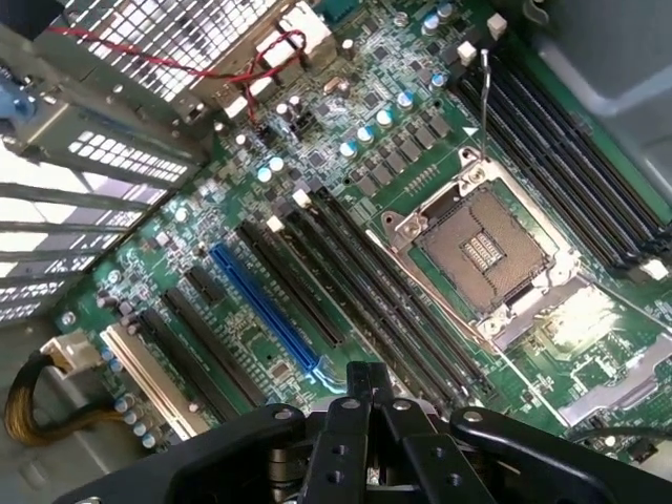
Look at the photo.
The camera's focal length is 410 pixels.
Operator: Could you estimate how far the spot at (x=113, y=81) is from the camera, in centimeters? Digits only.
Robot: 17
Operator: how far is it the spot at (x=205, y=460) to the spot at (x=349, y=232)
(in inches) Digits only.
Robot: 7
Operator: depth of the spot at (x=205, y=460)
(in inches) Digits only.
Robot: 3
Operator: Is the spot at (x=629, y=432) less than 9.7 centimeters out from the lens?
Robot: no
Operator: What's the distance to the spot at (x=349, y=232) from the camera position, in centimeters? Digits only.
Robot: 24
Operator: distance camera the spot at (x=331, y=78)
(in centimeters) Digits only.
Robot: 24
